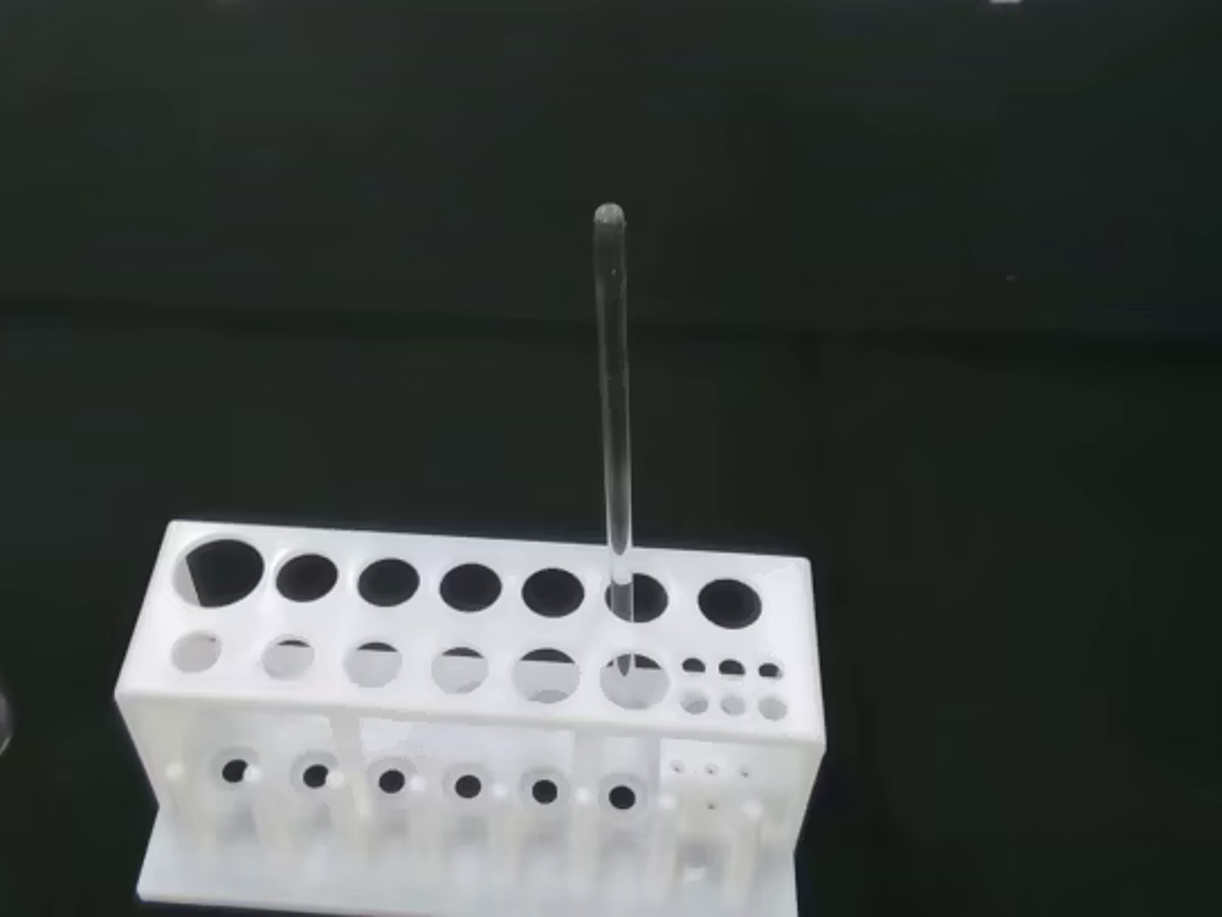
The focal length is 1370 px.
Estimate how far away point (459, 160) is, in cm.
77.1
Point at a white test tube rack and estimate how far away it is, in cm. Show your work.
Position in the image: (481, 727)
Endpoints: (121, 709), (822, 749)
Size in pixels = √((822 - 121)² + (749 - 709)²) = 702 px
Physical size ≈ 22.6 cm
Depth = focal length × physical size / size in pixels = 1370 × 22.6 / 702 = 44.1 cm
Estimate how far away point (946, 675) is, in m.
0.544
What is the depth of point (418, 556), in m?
0.478
